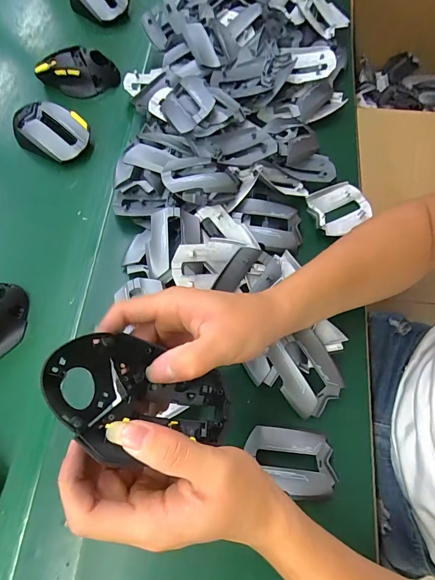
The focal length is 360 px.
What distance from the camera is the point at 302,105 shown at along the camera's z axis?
493 millimetres

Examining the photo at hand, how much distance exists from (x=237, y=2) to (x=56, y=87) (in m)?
0.29

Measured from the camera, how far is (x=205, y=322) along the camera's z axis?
244mm

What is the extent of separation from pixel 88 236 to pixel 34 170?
132 millimetres

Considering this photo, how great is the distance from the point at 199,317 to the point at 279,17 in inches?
19.72

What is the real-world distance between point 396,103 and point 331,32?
34.8 cm

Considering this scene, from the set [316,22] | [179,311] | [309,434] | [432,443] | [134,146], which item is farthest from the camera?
[316,22]

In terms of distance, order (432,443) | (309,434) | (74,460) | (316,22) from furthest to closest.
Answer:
(316,22) → (432,443) → (309,434) → (74,460)

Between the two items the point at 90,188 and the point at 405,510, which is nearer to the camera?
the point at 405,510

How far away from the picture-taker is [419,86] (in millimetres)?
873

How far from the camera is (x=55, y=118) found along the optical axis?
0.46 meters

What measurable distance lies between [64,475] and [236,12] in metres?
0.62

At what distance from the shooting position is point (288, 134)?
48.9 cm

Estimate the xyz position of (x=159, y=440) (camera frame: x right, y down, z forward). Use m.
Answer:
(-0.032, 0.082, 0.182)

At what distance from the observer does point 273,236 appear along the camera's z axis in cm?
40.4

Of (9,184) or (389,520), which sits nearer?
(389,520)

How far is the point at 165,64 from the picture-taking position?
1.675ft

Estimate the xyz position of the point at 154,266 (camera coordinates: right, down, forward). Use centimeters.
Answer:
(-6.7, -2.2, 37.4)

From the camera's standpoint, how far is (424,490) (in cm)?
35.8

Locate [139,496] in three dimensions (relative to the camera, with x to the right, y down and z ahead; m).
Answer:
(-0.045, 0.118, 0.189)

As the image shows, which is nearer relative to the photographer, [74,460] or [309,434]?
[74,460]

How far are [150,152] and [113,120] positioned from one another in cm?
11.5

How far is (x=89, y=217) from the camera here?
434mm
